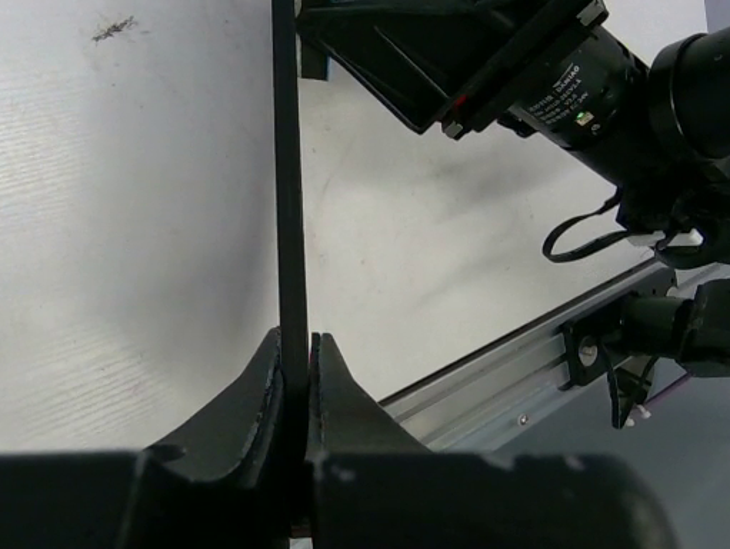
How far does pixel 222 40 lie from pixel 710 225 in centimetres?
30.9

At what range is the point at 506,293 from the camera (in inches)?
20.23

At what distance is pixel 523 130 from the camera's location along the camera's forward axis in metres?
0.32

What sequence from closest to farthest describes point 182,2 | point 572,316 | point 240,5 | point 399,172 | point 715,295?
point 182,2
point 240,5
point 399,172
point 715,295
point 572,316

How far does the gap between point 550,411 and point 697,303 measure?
6.49 inches

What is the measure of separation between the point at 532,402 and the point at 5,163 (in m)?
0.47

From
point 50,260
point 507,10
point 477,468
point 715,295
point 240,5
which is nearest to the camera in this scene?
point 477,468

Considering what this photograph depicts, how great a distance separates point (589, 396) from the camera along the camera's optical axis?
0.59m

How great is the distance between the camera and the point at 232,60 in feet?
1.17

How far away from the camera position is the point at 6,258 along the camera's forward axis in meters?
0.29

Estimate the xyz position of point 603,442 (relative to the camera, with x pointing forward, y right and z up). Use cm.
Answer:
(60.8, 25.2, -17.8)

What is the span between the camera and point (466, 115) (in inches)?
11.07

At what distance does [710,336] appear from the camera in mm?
502

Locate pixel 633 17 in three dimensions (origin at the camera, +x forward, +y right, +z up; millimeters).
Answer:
(612, 285, 272)

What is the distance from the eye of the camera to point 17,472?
0.03 m

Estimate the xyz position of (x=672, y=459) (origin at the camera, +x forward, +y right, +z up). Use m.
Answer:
(0.691, 0.368, -0.222)

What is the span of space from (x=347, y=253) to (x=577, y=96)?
193 mm

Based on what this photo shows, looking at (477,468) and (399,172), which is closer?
(477,468)

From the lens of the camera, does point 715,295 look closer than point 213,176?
No

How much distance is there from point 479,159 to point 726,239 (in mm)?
211

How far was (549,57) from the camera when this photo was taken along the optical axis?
0.25 metres

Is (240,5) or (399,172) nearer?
(240,5)

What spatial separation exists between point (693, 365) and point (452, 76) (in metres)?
0.40
